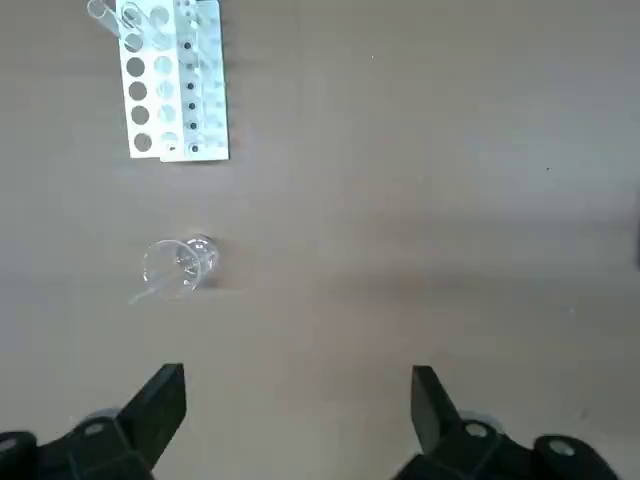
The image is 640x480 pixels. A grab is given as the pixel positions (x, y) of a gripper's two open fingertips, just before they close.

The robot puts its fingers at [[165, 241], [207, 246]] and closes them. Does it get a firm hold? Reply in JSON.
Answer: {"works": true}

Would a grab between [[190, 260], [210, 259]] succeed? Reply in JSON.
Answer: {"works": true}

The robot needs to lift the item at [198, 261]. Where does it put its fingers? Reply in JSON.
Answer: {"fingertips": [[190, 263], [212, 258]]}

